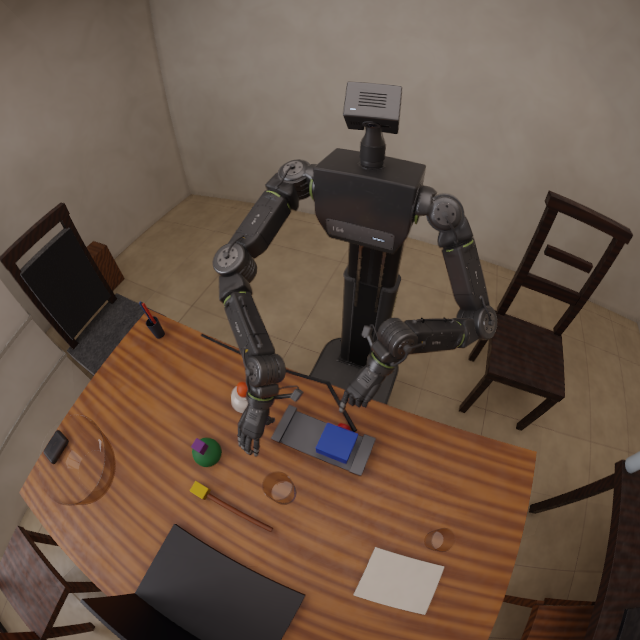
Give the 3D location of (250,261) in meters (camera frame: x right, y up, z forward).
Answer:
(-0.175, 0.147, 0.776)

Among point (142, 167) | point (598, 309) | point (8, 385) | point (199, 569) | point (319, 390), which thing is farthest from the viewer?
point (142, 167)

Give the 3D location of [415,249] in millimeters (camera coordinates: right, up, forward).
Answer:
(865, 638, 2739)

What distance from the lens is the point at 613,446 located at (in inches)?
57.15

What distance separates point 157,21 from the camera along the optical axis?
184.4 centimetres

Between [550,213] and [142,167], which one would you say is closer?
[550,213]

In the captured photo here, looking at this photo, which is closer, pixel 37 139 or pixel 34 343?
pixel 34 343

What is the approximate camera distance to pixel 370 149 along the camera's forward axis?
68.3 centimetres

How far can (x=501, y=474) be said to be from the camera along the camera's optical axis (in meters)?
0.833

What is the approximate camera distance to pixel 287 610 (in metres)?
0.601

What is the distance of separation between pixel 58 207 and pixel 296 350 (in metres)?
1.676

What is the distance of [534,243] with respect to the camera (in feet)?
4.026

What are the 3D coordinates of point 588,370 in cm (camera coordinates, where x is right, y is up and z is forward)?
(212.8, -40.0, 186.2)

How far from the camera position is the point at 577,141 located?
1490 millimetres

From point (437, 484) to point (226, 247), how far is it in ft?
2.996

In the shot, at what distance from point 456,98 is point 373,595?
271.9 cm

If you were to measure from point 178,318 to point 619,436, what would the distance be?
351.7 cm

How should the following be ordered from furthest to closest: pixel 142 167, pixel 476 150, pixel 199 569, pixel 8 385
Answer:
pixel 142 167 → pixel 476 150 → pixel 8 385 → pixel 199 569

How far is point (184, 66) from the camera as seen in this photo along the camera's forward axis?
2.228 metres

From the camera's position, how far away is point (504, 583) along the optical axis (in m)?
0.602

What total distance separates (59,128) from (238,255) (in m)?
2.646

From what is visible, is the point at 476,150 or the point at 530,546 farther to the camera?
the point at 476,150

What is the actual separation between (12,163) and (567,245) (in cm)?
462.5
